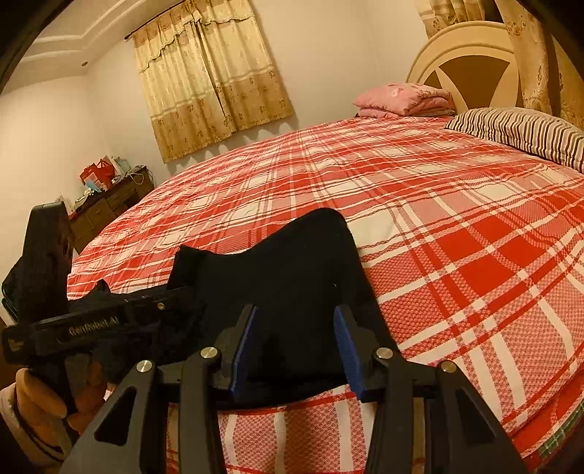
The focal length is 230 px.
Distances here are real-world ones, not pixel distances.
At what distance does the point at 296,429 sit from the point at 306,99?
94.10 inches

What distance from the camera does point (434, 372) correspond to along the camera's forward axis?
0.204 ft

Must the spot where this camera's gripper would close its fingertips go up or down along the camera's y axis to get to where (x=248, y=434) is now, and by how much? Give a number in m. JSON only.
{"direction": "down", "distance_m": 0.074}

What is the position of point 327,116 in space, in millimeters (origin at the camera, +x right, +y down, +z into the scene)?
(353, -1355, 1951)

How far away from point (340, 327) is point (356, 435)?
57 millimetres

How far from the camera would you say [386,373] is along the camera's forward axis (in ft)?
0.208

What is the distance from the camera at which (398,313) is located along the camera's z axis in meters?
0.119

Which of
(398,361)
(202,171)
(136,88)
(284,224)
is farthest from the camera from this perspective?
(136,88)

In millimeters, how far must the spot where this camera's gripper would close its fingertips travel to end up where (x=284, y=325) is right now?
13

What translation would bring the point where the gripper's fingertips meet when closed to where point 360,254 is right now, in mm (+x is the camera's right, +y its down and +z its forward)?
(55, -33, 48)

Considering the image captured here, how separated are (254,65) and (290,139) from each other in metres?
1.463

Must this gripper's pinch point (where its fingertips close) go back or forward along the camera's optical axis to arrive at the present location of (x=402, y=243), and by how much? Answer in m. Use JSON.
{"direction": "forward", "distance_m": 0.038}

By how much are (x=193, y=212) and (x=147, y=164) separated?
8.213 feet

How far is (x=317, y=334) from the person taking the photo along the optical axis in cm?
12.4

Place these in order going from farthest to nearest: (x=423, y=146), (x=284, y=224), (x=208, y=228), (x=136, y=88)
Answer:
(x=136, y=88) → (x=423, y=146) → (x=208, y=228) → (x=284, y=224)

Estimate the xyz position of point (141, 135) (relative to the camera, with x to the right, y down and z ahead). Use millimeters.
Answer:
(-1813, -1379, 1968)

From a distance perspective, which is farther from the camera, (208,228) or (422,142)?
(422,142)

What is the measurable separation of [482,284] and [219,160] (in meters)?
1.215

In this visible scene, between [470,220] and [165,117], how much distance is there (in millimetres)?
2706

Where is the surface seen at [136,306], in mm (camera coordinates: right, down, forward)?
(-102, 36, 117)

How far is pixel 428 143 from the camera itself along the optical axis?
44.0 cm

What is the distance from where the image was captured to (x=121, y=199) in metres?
1.777

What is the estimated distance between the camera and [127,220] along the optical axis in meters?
0.683

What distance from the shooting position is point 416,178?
0.930ft

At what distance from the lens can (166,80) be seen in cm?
160.2

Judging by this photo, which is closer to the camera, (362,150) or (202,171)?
(362,150)
